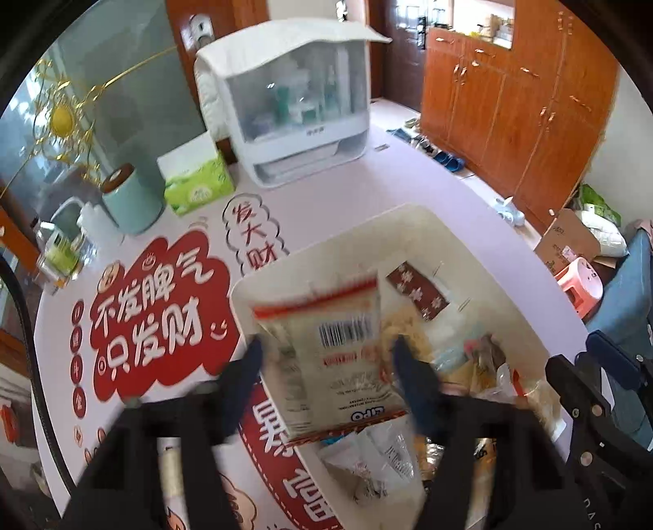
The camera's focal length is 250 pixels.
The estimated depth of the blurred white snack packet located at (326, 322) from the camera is 11.2 cm.
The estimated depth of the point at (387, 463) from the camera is 16.3 cm.
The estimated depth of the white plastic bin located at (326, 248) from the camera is 26.1 cm.
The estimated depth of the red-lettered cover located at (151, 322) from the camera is 31.4 cm.
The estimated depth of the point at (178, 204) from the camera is 40.6 cm.
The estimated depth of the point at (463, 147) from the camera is 149.9 cm.
